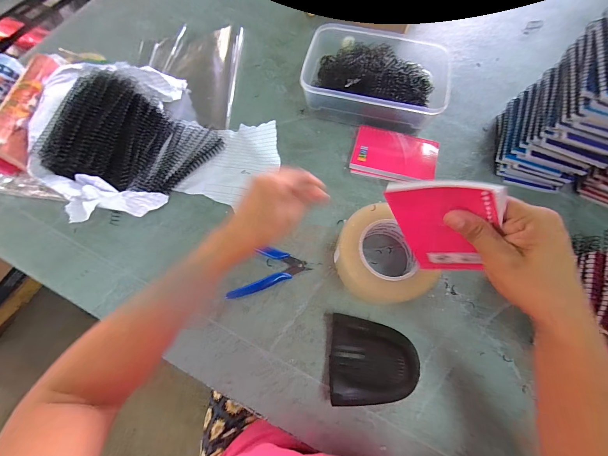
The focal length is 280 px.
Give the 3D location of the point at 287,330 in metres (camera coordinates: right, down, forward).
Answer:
(-0.022, 0.135, 0.364)

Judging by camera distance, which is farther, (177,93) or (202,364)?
(177,93)

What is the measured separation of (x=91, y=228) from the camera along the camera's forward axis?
0.407 m

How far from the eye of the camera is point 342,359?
1.092 ft

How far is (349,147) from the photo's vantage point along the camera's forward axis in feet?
1.547

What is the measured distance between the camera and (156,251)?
1.323 feet

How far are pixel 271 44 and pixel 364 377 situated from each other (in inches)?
24.73

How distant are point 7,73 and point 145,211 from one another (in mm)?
283

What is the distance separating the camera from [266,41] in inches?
22.81

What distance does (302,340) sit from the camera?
1.179 feet

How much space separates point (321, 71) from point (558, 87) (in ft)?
1.151

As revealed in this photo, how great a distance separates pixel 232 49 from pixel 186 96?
140 millimetres

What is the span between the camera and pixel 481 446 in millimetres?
318

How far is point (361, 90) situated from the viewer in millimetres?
457

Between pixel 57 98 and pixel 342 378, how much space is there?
546 mm

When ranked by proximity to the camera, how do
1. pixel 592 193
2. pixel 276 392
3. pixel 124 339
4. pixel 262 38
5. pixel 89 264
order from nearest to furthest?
pixel 124 339 → pixel 276 392 → pixel 89 264 → pixel 592 193 → pixel 262 38

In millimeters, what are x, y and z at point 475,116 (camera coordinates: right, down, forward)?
(314, -205, 506)

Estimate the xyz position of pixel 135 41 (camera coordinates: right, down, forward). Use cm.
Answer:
(-35.2, -38.8, 57.4)

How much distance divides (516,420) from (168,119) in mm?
655

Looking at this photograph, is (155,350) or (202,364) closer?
(155,350)

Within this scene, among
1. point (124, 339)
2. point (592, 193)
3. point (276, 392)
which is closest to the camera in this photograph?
point (124, 339)

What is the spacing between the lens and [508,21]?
24.95 inches
